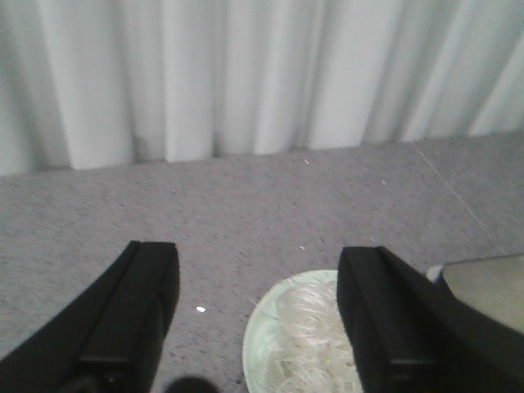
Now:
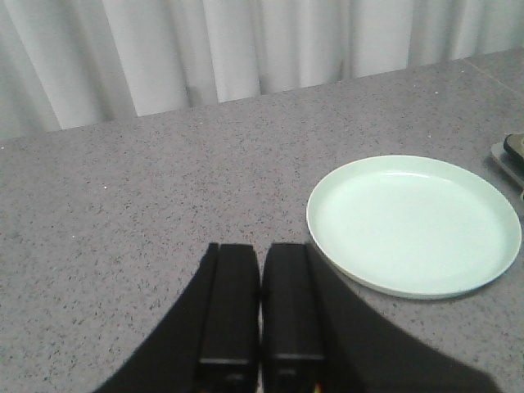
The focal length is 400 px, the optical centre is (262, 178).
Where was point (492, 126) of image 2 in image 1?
[431, 235]
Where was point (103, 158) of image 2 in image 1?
[28, 227]
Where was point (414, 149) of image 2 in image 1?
hidden
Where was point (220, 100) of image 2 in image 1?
[169, 159]
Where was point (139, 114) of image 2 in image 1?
[76, 167]
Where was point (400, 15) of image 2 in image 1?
[359, 98]
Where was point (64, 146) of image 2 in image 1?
out of view
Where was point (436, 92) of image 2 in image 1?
[384, 182]
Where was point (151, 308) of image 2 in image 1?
out of view
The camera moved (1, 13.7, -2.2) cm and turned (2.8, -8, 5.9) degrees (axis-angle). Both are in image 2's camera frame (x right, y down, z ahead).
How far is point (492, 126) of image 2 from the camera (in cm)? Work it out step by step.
Match in image 1: (431, 235)
Lens distortion: small
Without the rotation = (431, 235) rotated by (-2.8, 8, -5.9) degrees = (510, 238)
Parallax in y = 238 - 126 = 112 px
Pixels from centre = 238 - 178 = 60 px
Depth = (focal length × move down - pixels from centre × move ahead) / parallax = (400 × 13.7 - 60 × (-2.2)) / 112 = (5480 - (-132)) / 112 = 5612 / 112 = 50.1 cm
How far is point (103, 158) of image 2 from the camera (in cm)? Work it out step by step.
Match in image 1: (28, 227)
Lens distortion: small
Without the rotation = (28, 227) rotated by (-2.8, 8, -5.9) degrees = (103, 263)
Parallax in y = 263 - 158 = 105 px
Pixels from centre = 263 - 178 = 85 px
Depth = (focal length × move down - pixels from centre × move ahead) / parallax = (400 × 13.7 - 85 × (-2.2)) / 105 = (5480 - (-187)) / 105 = 5667 / 105 = 54.0 cm
